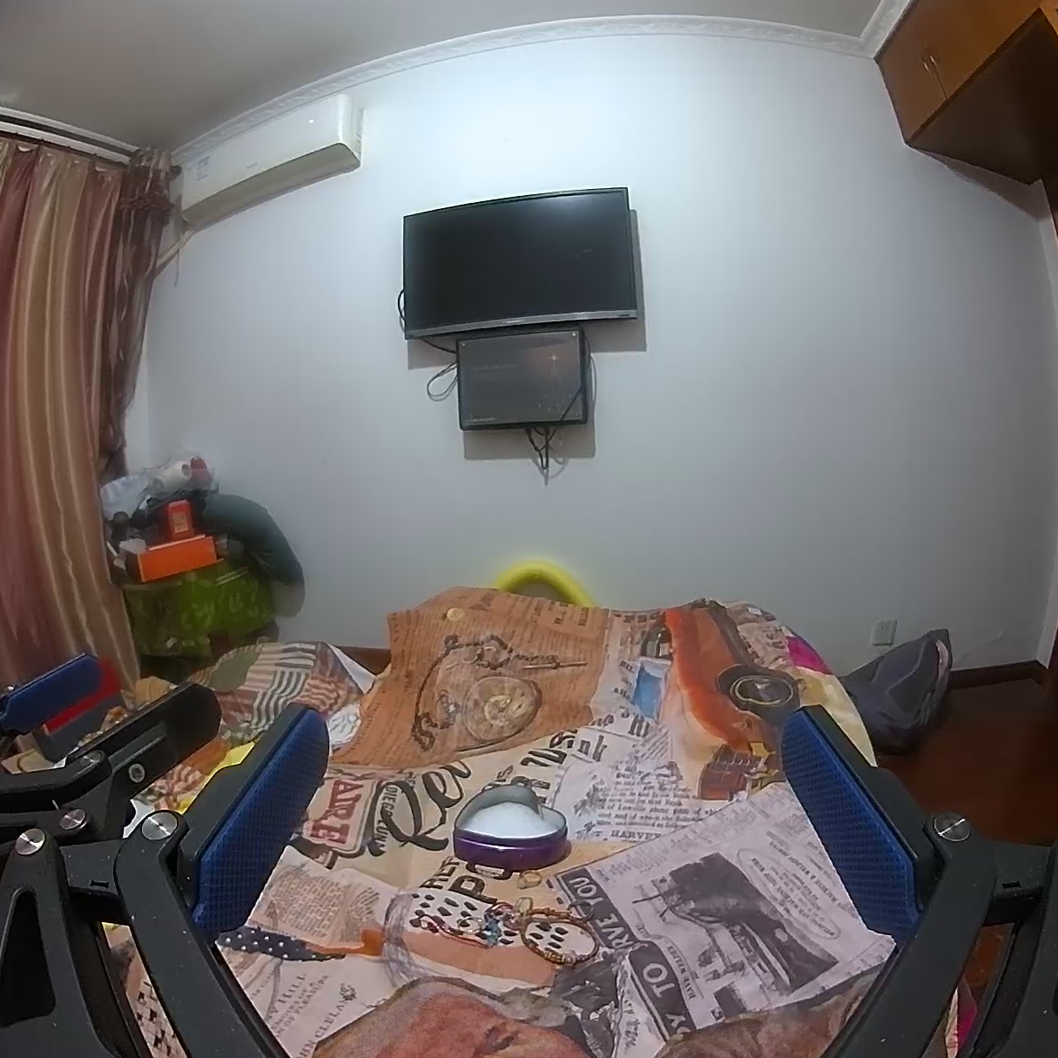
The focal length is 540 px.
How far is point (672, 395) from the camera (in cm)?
153.7
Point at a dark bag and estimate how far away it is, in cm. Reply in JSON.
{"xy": [907, 691], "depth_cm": 131.5}
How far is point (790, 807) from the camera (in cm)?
45.5
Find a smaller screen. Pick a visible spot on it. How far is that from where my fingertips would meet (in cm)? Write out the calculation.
Where the fingertips would meet: pixel (553, 708), depth ~ 12.9 cm
Smaller screen: pixel (522, 380), depth ~ 152.0 cm
Ahead = object depth - fingertip depth = 152.0 - 12.9 = 139.1 cm
Right of the fingertips ~ -8.1 cm
Down from the fingertips ~ -56.3 cm
Distance = sqrt(ahead**2 + right**2 + down**2) = sqrt(139.1**2 + (-8.1)**2 + (-56.3)**2) = 150.3 cm
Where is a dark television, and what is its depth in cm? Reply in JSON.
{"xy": [522, 262], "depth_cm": 143.9}
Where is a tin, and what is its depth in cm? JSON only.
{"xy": [511, 835], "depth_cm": 43.3}
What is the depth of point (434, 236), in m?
1.45
